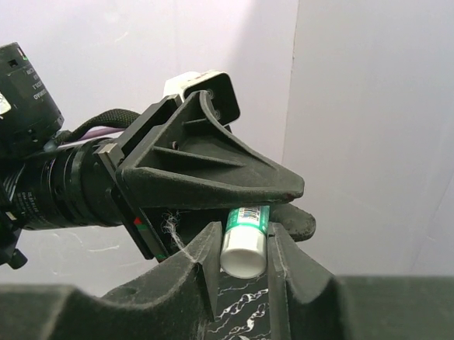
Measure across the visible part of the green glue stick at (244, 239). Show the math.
Actual span ≈ 3.2 cm
Opposite edges: (242, 278), (246, 207)
Span in the image = √((246 - 242)² + (278 - 207)²) = 71 px
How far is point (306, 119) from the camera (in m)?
0.826
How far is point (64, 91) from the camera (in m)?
0.533
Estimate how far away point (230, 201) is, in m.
0.154
